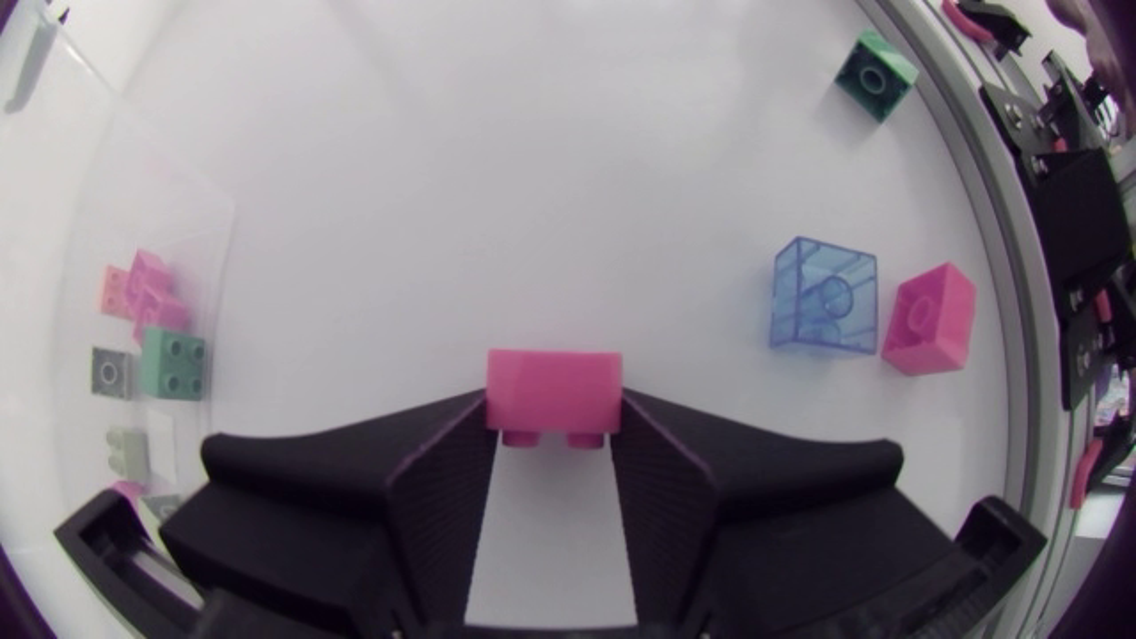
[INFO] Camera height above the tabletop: 4.9 inches
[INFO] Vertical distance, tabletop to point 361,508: 3.3 inches
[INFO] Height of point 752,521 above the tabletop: 3.1 inches
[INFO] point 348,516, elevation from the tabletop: 3.3 inches
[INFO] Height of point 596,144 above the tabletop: 0.0 inches
